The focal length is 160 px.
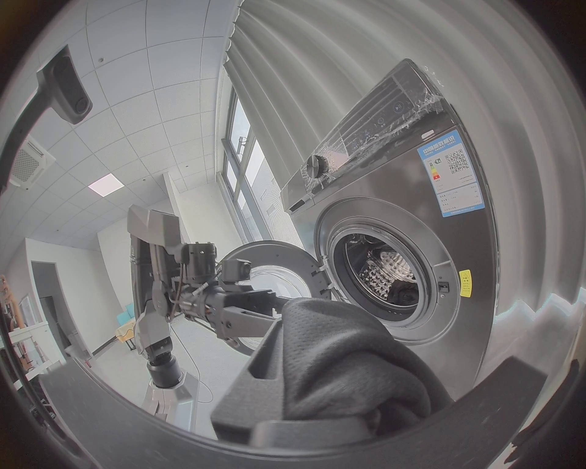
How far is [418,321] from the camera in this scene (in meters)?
0.29

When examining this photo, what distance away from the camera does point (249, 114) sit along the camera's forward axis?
4.138 ft

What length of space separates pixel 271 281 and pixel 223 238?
358.4 centimetres

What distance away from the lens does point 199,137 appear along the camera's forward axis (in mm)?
2372

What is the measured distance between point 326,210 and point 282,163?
0.93m

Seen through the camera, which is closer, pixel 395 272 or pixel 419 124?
pixel 419 124

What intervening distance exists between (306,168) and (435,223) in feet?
1.05

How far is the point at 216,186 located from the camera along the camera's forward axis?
385.2 cm

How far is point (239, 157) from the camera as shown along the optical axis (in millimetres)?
2596

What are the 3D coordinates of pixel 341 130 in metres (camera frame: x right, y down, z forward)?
(0.098, -0.212, 0.279)

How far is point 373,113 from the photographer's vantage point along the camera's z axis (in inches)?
8.07

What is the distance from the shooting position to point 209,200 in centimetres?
374.9

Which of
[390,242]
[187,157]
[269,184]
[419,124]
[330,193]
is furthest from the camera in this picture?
[187,157]

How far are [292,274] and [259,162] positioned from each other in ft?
6.96

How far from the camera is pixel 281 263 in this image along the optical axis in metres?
0.54

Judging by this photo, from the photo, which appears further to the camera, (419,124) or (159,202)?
(159,202)

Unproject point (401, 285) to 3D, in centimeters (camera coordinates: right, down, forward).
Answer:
(39.2, 18.6, 49.1)

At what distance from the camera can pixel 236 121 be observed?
2206 mm

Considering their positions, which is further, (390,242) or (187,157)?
(187,157)

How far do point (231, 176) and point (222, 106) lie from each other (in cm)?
163.8

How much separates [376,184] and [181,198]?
4503 mm

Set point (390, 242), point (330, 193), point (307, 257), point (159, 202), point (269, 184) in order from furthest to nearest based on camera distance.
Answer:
point (159, 202)
point (269, 184)
point (307, 257)
point (330, 193)
point (390, 242)

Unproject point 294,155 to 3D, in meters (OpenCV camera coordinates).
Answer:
(0.010, -0.567, 1.071)
